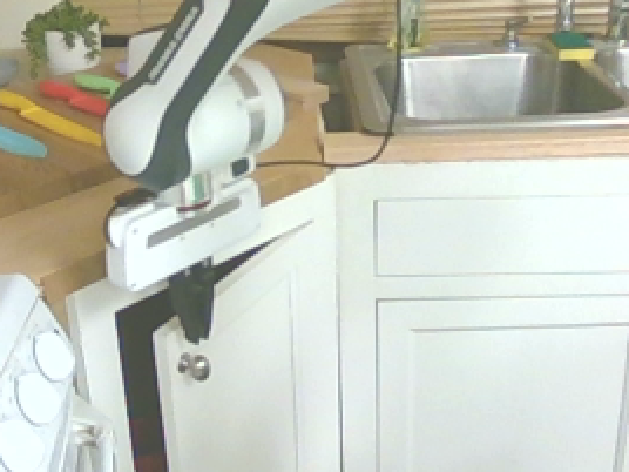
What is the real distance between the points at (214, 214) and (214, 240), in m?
0.030
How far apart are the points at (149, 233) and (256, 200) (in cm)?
15.3
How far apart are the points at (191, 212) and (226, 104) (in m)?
0.187
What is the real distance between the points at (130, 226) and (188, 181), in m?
0.076
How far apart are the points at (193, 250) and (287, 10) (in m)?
0.358
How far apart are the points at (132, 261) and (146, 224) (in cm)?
4.1
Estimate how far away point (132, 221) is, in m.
0.932
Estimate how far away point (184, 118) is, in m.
0.781
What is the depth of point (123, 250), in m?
0.934
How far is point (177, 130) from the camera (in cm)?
78.8
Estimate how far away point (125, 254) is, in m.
0.934
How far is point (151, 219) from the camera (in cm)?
94.8
